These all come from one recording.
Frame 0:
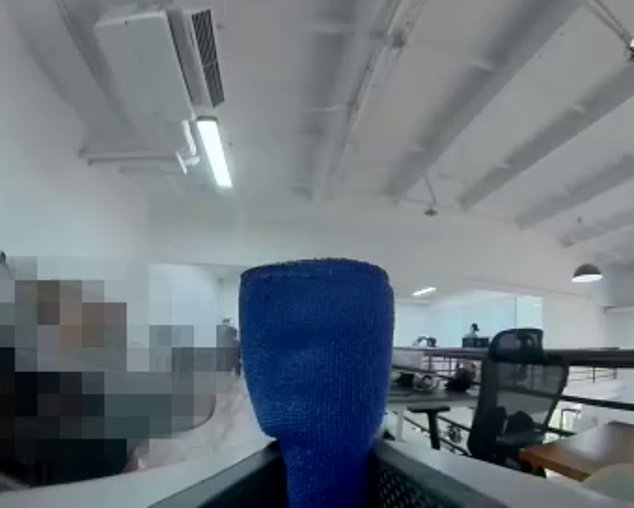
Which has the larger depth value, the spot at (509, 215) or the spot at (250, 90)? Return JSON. {"result": "spot at (509, 215)"}
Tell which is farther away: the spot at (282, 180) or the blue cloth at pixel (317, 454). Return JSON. {"result": "spot at (282, 180)"}
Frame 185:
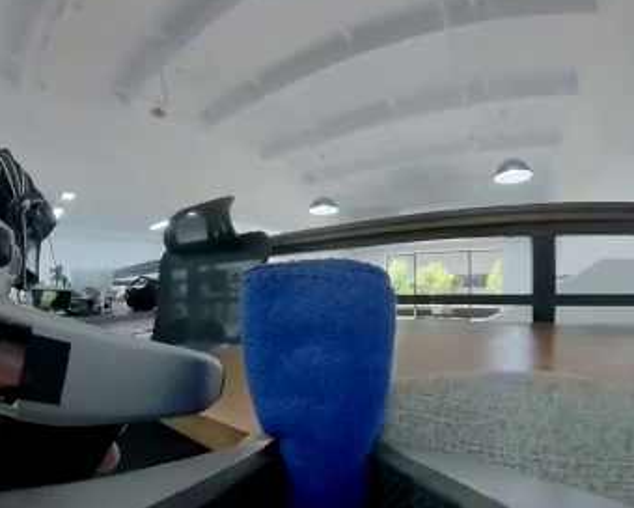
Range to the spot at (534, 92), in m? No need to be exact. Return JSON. {"result_m": 3.1}
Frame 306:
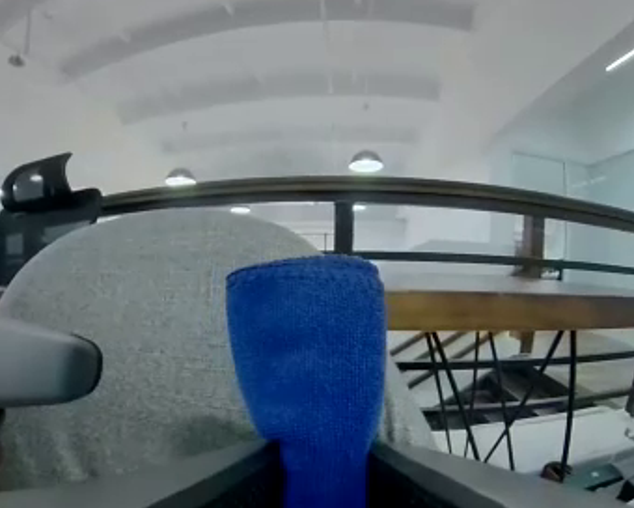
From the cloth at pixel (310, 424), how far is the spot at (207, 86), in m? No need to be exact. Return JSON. {"result_m": 4.9}
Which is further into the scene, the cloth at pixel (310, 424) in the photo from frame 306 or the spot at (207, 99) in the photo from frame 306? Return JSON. {"result": "spot at (207, 99) in the photo from frame 306"}
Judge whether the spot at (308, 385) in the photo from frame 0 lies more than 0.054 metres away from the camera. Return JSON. {"result": true}
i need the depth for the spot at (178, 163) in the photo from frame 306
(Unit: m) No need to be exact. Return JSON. {"result_m": 5.7}
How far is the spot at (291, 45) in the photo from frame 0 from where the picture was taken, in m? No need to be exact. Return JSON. {"result_m": 2.3}
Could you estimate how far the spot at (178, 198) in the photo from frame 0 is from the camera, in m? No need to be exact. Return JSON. {"result_m": 4.4}
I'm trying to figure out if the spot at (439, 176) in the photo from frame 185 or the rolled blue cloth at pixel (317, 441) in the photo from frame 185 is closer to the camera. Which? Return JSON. {"result": "rolled blue cloth at pixel (317, 441) in the photo from frame 185"}
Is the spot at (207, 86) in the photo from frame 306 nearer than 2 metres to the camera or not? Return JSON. {"result": false}
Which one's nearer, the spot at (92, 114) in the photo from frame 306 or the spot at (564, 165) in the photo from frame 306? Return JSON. {"result": "spot at (564, 165) in the photo from frame 306"}
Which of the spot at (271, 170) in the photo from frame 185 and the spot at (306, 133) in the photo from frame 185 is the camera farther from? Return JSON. {"result": "spot at (271, 170) in the photo from frame 185"}
